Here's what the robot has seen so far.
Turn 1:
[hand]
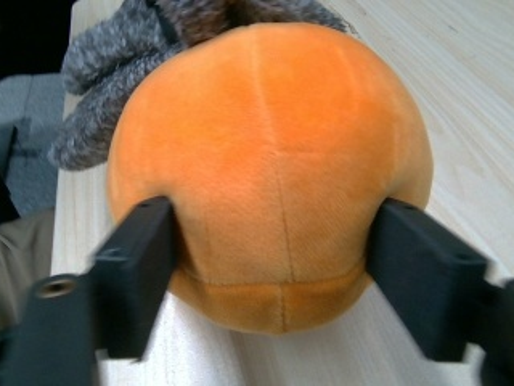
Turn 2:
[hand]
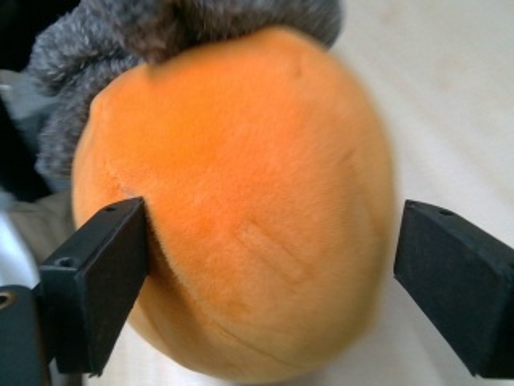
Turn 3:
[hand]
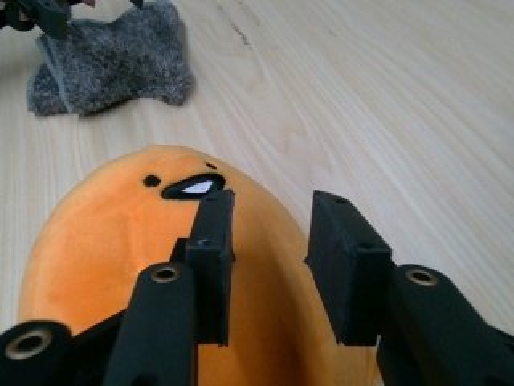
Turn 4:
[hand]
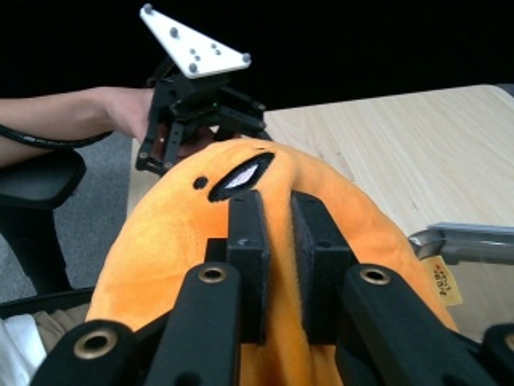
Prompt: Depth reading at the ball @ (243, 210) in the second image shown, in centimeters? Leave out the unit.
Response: 10.5

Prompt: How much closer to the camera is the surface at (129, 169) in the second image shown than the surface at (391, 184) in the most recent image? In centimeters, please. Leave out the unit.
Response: 34.0

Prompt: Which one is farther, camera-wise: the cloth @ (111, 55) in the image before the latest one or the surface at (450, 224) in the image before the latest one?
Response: cloth @ (111, 55) in the image before the latest one

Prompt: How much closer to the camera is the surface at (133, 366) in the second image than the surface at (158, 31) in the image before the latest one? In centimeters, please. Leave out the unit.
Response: 17.9

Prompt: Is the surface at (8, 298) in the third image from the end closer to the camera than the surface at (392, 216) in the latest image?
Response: yes

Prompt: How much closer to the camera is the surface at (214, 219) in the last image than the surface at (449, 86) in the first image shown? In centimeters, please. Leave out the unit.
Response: 17.6

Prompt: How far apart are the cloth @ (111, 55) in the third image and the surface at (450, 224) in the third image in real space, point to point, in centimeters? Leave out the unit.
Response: 28.6

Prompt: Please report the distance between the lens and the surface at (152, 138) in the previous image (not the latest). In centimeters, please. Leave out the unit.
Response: 28.8

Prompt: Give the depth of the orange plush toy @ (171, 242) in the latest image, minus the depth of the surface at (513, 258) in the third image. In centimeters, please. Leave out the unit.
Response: -11.5

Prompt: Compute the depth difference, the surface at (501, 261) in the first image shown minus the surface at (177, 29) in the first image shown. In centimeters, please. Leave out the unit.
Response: 5.8

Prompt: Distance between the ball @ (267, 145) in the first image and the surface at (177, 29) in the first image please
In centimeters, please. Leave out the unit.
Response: 7.4

